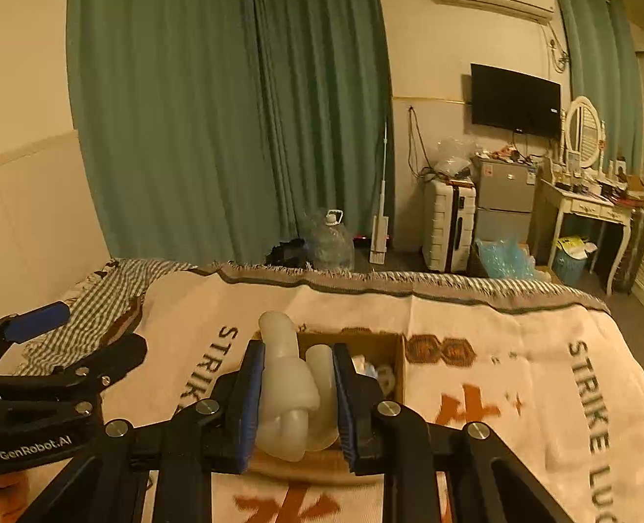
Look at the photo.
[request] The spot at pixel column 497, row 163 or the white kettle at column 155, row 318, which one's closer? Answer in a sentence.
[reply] I can't find the white kettle in this picture.
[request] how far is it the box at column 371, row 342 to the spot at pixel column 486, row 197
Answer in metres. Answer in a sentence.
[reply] It comes to 1.6m.
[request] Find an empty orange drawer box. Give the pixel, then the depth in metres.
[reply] I don't see an empty orange drawer box.
